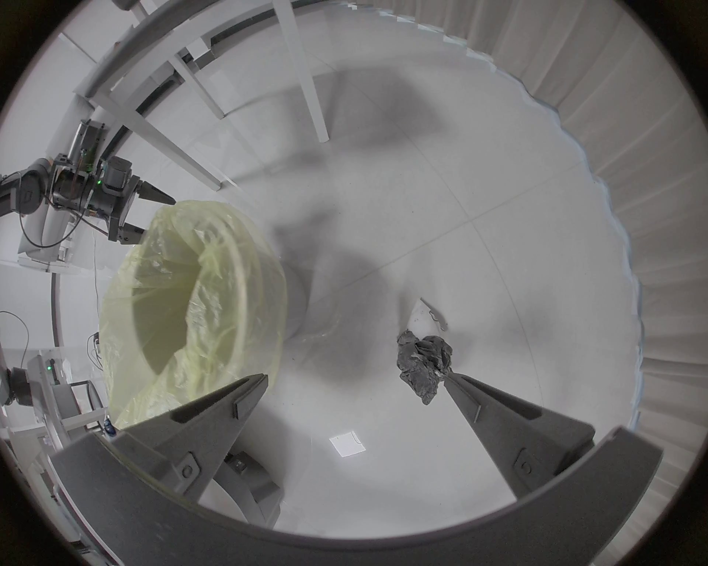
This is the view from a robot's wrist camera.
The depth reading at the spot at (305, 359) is 38.6 centimeters.
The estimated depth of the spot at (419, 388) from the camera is 22.0 centimeters.
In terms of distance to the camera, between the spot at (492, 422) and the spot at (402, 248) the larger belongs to the spot at (402, 248).
